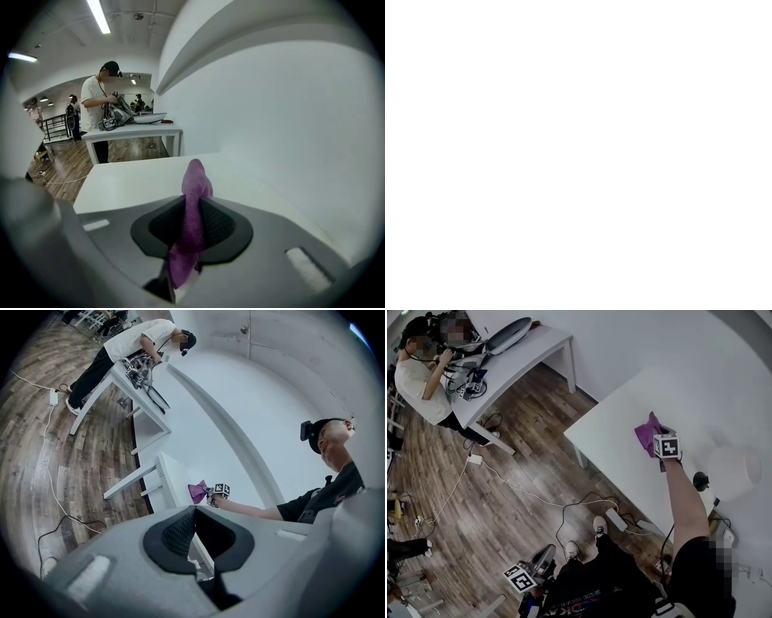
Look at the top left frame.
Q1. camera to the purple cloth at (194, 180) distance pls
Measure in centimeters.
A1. 11.3

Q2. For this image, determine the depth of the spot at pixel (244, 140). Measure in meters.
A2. 0.348

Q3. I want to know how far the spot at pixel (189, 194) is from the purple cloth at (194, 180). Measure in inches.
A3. 0.7

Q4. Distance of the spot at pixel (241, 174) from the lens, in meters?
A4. 0.327

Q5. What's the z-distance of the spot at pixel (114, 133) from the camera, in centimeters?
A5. 62.9

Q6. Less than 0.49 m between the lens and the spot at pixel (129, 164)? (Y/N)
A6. Y

